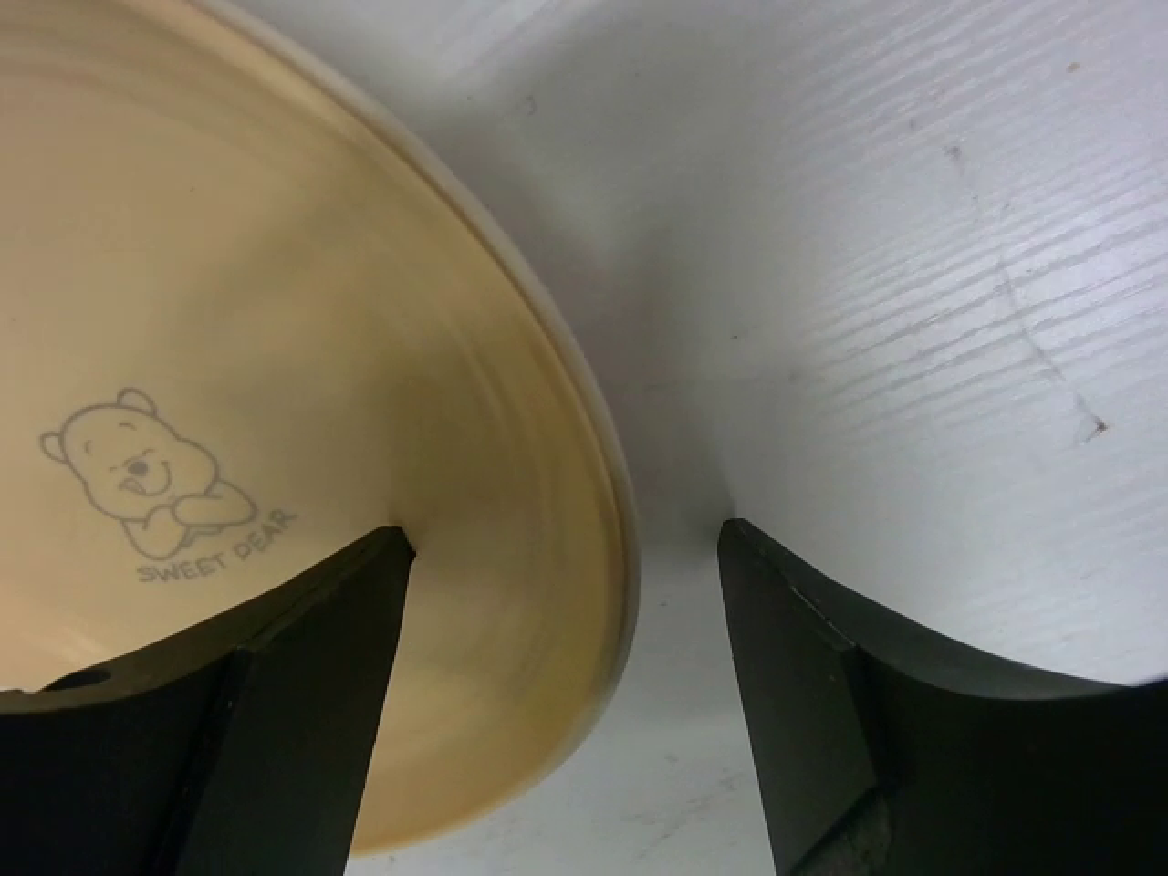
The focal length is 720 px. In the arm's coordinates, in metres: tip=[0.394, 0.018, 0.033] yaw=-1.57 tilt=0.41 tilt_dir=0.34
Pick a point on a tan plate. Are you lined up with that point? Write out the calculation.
Tan plate: at (274, 365)
Where the gripper would land: (562, 536)
Gap right in the picture: about -0.051 m
Gap up in the picture: about 0.039 m
Picture right, in the arm's axes = (cos(yaw), sin(yaw)) = (cos(-1.57), sin(-1.57)) = (0.001, -1.000)
Picture up, in the arm's axes = (-sin(yaw), cos(yaw)) = (1.000, 0.001)
Move = gap right * picture right + gap up * picture up = -0.051 * (0.001, -1.000) + 0.039 * (1.000, 0.001) = (0.039, 0.051) m
Goal = tip + move = (0.394, 0.018) + (0.039, 0.051) = (0.433, 0.069) m
Distance to move = sqrt(0.039^2 + 0.051^2) = 0.064 m
Lined up (within 0.02 m)? 0.064 >= 0.02, so no
